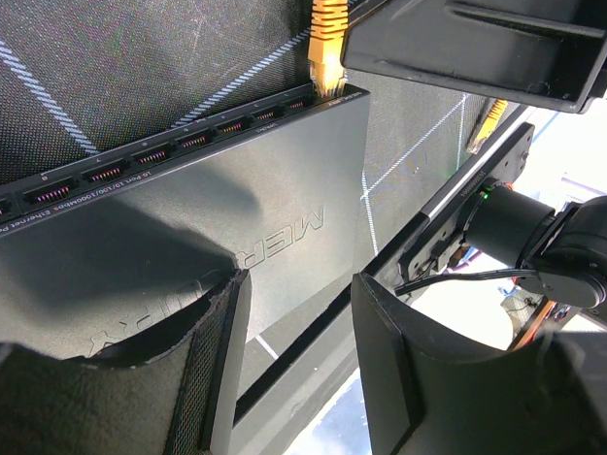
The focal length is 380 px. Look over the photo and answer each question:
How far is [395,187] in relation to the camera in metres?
0.257

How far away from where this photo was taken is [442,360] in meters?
0.060

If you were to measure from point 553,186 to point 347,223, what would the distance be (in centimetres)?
56.3

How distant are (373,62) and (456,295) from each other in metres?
0.435

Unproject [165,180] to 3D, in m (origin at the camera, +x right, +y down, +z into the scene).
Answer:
(-0.039, -0.013, 0.109)

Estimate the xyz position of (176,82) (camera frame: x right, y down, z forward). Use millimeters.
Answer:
(-41, -46, 122)

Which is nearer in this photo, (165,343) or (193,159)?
(165,343)

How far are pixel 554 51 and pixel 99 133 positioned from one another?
0.496ft

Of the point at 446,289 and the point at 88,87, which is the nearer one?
the point at 88,87

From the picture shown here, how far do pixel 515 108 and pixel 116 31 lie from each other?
0.340 meters

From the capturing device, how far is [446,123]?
0.862 ft

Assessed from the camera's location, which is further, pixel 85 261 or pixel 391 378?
pixel 85 261

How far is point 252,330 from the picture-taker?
0.177 m

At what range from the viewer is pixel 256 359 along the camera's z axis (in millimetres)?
242

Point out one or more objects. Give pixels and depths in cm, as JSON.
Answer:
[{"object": "end port", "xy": [330, 92], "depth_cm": 14.8}]

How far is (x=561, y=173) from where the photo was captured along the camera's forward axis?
596mm

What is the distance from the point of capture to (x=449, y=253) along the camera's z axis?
360 mm

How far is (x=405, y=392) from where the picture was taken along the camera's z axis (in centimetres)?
7.1
